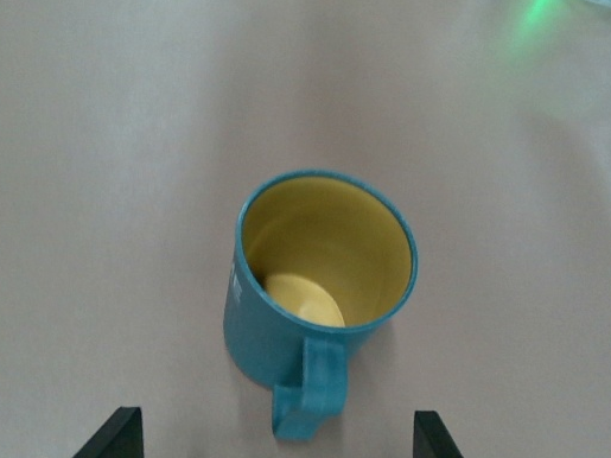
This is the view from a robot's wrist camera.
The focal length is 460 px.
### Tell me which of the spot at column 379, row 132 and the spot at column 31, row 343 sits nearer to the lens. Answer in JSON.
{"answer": "spot at column 31, row 343"}

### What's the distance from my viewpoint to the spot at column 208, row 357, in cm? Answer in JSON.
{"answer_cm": 25.1}

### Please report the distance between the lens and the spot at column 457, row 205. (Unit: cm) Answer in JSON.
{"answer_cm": 36.8}

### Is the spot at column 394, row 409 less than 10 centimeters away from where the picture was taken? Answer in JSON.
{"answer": false}

